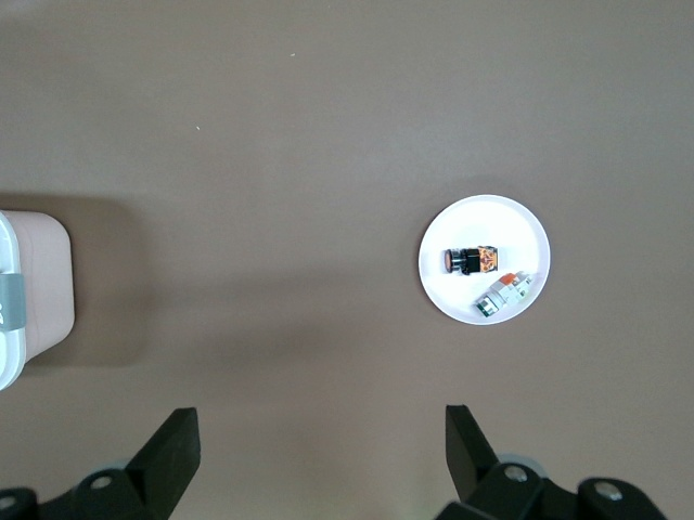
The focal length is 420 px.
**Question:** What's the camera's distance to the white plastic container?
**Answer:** 52.6 cm

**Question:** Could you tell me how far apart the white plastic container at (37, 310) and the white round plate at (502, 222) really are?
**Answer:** 62.9 cm

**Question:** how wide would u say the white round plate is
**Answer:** 18.7 cm

